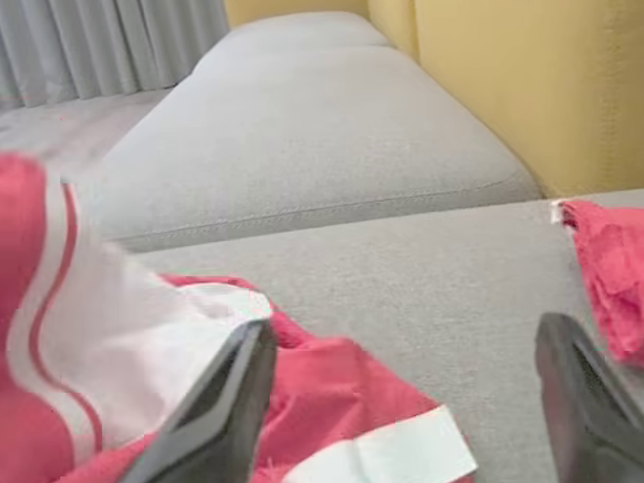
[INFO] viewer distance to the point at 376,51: 150 cm.
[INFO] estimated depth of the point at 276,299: 37 cm.
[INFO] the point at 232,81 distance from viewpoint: 125 cm.
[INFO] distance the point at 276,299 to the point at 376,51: 124 cm.
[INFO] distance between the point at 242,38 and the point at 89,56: 188 cm.
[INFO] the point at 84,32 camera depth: 368 cm.
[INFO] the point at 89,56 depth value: 373 cm.
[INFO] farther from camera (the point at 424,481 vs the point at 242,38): The point at 242,38.
